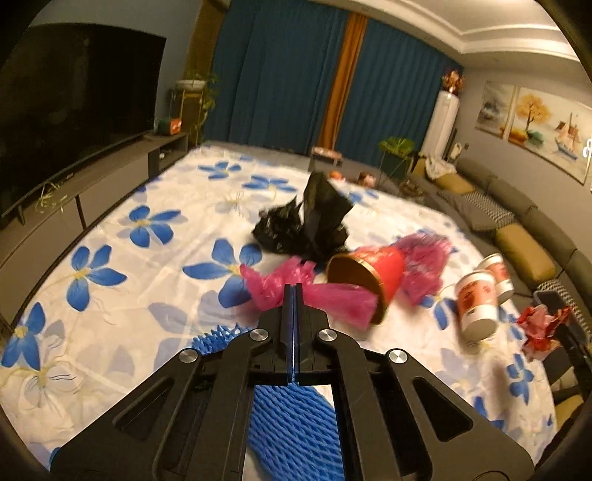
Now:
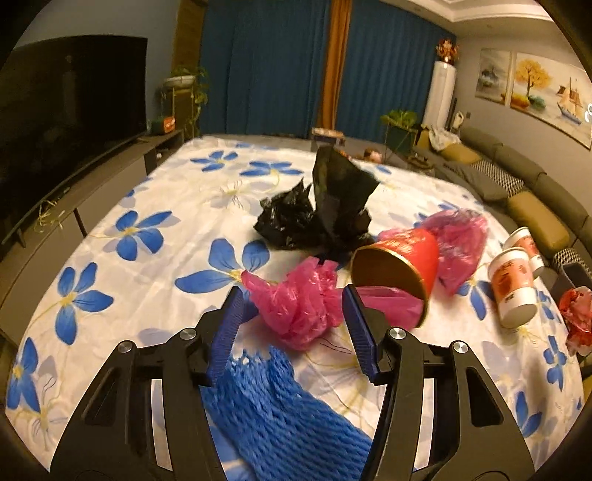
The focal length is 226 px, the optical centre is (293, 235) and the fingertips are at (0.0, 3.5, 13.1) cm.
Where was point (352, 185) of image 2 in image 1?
[333, 207]
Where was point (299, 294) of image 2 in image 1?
[283, 283]
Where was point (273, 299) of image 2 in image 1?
[264, 284]
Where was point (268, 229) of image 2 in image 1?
[263, 236]
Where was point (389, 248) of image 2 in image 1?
[357, 257]
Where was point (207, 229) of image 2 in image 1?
[211, 230]
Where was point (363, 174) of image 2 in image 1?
[343, 198]
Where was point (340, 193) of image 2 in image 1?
[322, 211]
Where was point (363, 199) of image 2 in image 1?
[339, 218]
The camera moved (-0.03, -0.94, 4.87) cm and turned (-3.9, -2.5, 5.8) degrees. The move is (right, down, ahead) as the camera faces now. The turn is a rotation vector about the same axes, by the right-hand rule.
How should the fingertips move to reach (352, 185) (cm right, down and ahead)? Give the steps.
In image 1: (333, 207)
Lens distortion: too large to triangulate
Depth ≈ 16.1 cm
Right of the camera ≈ 4.4 cm
Down from the camera ≈ -3.7 cm
From the fingertips = (right, down, depth) - fingertips = (4.4, -3.7, 16.1) - (0.0, 3.5, 13.1) = (4.4, -7.2, 3.0) cm
Would closing now pinch that exact spot? no
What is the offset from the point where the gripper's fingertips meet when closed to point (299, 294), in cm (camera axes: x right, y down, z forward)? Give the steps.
In image 1: (283, 283)
Lens distortion: small
Without the rotation = (283, 283) rotated by (3.9, 2.5, -5.8) degrees = (297, 267)
Disparity in y = 267 - 294 = -27 px
Pixels from centre = 267 - 235 = 32 px
Depth = (focal length × move down - pixels from centre × move ahead) / disparity = (226 × (-0.94) - 32 × 4.87) / (-27) = (-212.44 - 155.84) / (-27) = -368.28 / (-27) = 13.6 cm
Right of the camera = (x - centre x) × depth / focal length = (299 - 293) × 13.6 / 226 = 0.4 cm
Down from the camera = (y - centre y) × depth / focal length = (294 - 235) × 13.6 / 226 = 3.6 cm
From the fingertips = (right, down, depth) - fingertips = (0.4, 3.6, 13.6) - (0.0, 3.5, 13.1) = (0.4, 0.1, 0.5) cm
Would closing now pinch that exact spot? yes
